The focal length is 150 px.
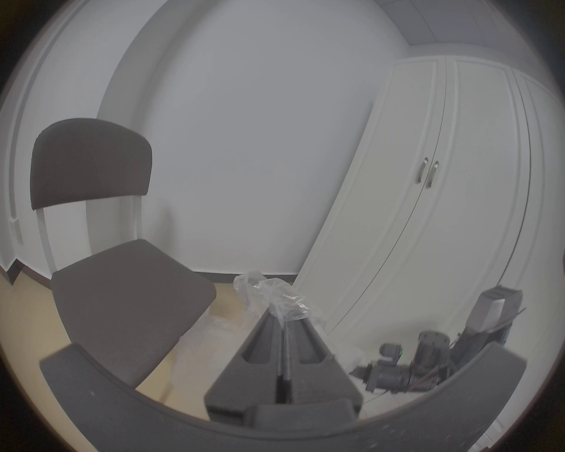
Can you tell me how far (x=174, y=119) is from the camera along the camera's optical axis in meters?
0.488

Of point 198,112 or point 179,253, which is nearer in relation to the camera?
point 198,112

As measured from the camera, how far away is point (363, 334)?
1.708 feet

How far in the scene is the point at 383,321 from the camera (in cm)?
47.2

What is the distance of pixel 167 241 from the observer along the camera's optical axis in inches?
27.87

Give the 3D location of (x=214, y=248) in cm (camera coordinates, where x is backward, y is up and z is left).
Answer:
(-85.4, -13.2, 40.4)

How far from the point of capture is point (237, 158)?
0.693 metres

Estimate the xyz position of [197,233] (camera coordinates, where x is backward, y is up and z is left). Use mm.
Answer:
(-768, -38, 468)

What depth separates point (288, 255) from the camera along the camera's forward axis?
1136 mm

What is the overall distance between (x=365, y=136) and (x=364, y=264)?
0.658 metres

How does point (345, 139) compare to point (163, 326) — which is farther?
point (345, 139)

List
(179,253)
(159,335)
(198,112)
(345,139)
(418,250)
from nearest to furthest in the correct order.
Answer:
(159,335), (418,250), (198,112), (179,253), (345,139)

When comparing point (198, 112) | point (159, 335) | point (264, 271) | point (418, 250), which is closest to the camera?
point (159, 335)

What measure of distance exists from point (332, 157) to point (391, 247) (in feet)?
2.200

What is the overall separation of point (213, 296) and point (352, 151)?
115.6 cm

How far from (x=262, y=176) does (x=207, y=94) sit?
481 mm

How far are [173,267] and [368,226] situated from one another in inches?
29.99

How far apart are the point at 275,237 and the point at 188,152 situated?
70.0 cm

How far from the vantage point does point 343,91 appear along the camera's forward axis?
0.716 meters

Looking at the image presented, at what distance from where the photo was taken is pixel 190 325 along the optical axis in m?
0.280

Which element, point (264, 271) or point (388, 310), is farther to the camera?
point (264, 271)

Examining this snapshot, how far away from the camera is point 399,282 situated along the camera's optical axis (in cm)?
46.5

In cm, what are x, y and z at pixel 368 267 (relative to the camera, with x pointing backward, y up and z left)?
(-58.3, -17.6, -36.8)
